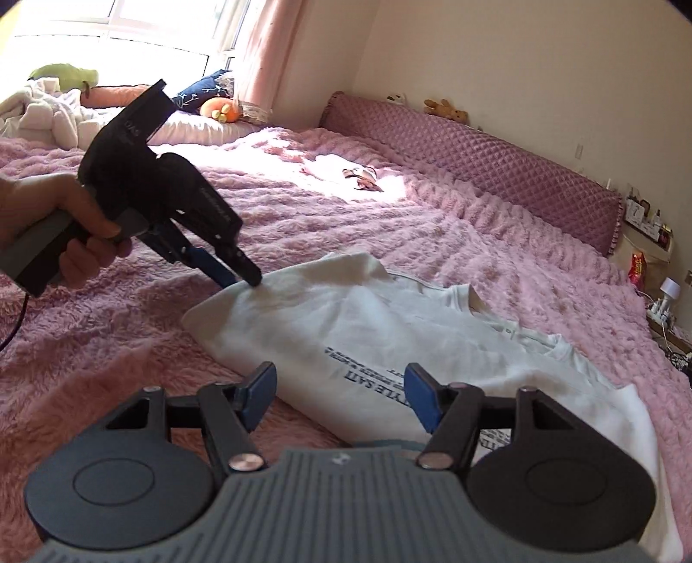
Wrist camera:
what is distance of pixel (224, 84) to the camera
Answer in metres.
1.367

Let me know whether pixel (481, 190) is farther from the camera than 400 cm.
no

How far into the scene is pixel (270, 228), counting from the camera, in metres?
0.507

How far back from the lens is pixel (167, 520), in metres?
0.038

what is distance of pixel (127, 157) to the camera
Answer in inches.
7.1

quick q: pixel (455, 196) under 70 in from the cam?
yes

